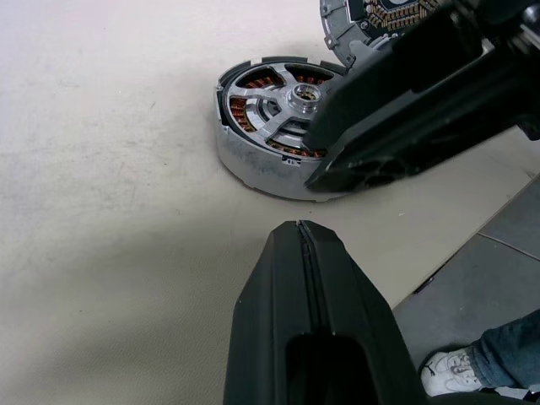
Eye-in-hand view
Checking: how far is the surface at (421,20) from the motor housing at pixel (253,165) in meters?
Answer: 0.084 m
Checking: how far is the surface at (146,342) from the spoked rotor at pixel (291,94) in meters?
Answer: 0.125 m
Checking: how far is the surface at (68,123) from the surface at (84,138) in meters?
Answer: 0.017 m
